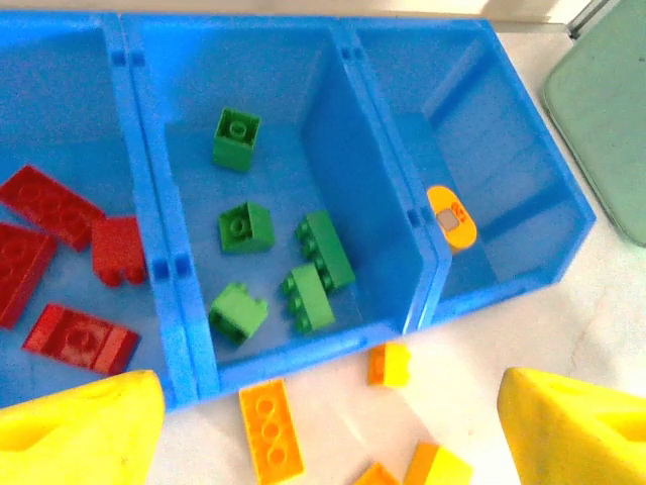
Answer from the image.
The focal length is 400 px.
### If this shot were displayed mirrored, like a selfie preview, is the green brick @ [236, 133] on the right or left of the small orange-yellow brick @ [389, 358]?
Right.

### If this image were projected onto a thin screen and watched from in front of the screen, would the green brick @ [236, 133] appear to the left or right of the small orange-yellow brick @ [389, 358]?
Left.

